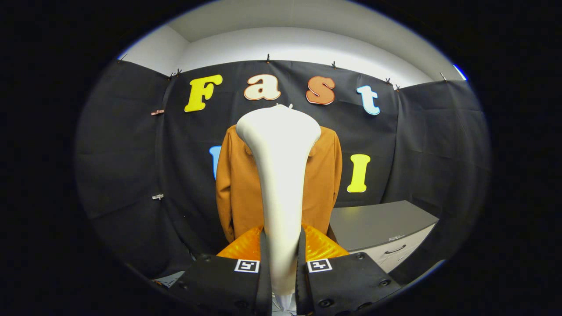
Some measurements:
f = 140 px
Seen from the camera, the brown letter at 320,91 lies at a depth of 0.818 meters.
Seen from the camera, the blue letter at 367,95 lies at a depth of 0.823 meters.
